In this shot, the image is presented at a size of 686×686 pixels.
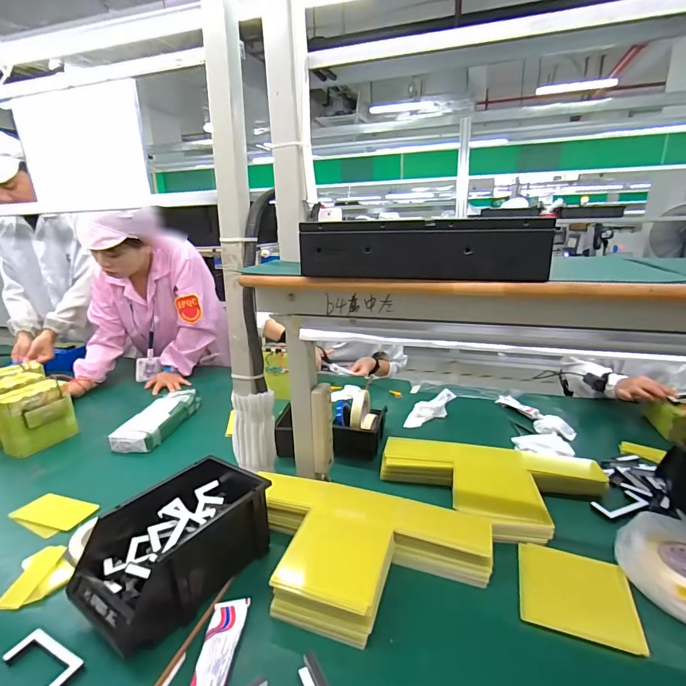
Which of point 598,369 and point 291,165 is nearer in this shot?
point 291,165

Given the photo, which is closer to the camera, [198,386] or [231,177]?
[231,177]

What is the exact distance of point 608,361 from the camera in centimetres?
116.6

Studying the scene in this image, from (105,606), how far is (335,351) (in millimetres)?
1091

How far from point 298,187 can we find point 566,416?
40.38 inches

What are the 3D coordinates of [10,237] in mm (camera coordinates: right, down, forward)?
(-1277, -404, 1565)

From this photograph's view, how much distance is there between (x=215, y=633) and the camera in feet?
1.678

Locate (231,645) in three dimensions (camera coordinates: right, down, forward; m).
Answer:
(-0.136, 0.367, 0.496)

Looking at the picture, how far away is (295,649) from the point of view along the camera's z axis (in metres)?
0.501

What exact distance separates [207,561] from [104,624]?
16.9 centimetres

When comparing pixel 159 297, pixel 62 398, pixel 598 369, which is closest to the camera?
pixel 62 398

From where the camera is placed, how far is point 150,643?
19.92 inches

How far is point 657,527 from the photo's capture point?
1.993 ft

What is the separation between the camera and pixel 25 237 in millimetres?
1538

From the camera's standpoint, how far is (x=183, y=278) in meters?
1.359

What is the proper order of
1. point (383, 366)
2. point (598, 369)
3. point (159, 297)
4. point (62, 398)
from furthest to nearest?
point (383, 366) > point (159, 297) > point (598, 369) > point (62, 398)

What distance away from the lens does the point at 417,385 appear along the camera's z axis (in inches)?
49.60

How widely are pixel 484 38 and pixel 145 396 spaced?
130.0cm

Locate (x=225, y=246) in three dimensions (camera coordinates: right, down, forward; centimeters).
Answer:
(-20.1, -16.6, 69.9)

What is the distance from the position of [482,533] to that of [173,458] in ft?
2.811

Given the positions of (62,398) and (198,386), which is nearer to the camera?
(62,398)

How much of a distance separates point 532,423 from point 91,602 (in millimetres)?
939

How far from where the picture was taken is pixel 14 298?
159.7 centimetres
